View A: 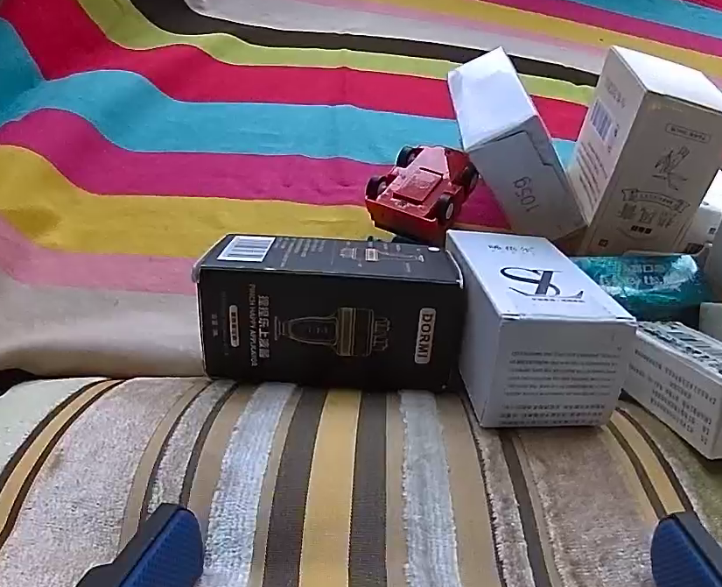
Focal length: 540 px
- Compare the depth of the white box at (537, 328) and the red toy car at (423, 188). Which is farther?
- The red toy car.
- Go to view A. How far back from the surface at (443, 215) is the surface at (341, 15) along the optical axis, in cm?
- Around 25.2 cm.
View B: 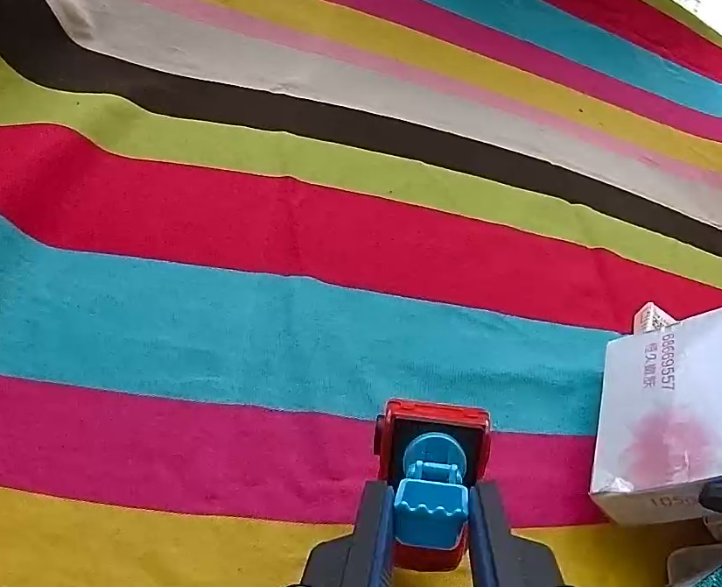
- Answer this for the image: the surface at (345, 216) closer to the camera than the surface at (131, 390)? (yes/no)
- No.
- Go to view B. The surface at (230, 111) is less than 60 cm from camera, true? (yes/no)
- Yes.
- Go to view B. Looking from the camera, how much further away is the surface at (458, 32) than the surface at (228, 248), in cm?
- Around 19.7 cm.
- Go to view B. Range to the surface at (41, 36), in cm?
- Around 25.2 cm.
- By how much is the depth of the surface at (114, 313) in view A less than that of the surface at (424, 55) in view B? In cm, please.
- 19.4 cm.
